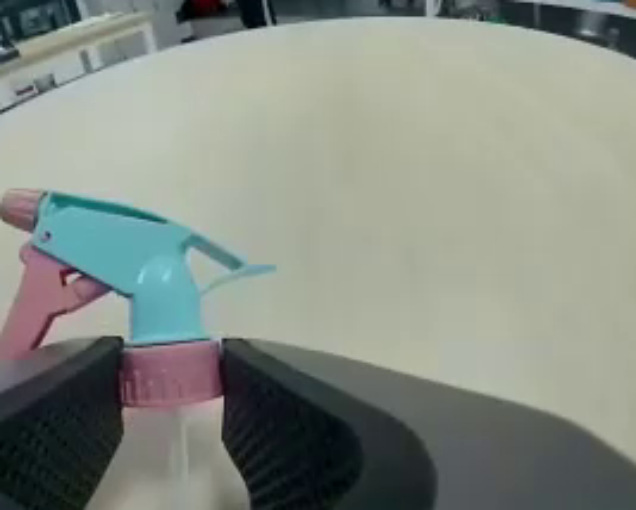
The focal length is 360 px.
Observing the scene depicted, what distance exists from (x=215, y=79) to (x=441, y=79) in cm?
28.3

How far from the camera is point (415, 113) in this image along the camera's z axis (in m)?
0.34

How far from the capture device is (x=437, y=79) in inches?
15.47

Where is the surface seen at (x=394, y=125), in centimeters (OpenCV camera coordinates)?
(7.2, -11.1, 32.4)

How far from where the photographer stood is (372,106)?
353mm

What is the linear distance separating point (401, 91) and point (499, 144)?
12.8cm

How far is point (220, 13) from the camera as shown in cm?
359.3

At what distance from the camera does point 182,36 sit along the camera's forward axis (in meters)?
3.60

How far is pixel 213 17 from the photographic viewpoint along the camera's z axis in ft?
11.51

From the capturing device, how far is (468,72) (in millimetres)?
403

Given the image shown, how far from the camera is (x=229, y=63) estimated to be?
481 mm

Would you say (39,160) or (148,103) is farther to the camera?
(148,103)

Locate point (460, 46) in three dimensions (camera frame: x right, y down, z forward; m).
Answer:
(0.216, -0.269, 0.468)

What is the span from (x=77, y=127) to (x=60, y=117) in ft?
0.21

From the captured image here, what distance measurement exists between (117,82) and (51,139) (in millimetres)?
197

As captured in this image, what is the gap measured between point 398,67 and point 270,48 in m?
0.22

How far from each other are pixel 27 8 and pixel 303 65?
4204 millimetres

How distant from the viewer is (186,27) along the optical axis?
3.62 meters

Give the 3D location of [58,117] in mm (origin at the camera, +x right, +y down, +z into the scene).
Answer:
(-346, -179, 377)
